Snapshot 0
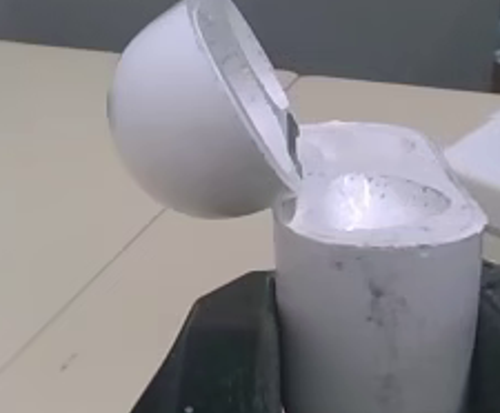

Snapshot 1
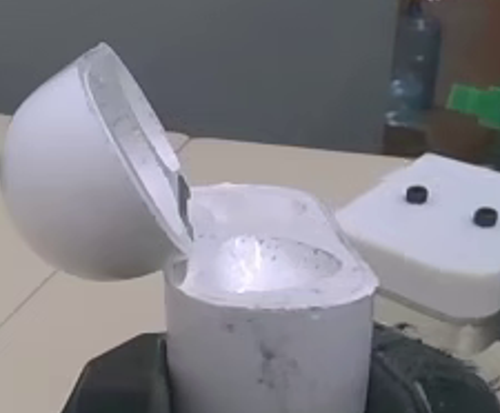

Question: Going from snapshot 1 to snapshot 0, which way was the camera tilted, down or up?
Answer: down

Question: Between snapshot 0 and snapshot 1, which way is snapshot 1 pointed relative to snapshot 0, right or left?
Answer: right

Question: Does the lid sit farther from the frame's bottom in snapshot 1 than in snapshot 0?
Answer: no

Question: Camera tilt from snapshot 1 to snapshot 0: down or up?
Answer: down

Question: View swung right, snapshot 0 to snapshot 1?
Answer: yes

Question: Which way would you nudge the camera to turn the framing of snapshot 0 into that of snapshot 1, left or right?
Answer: right

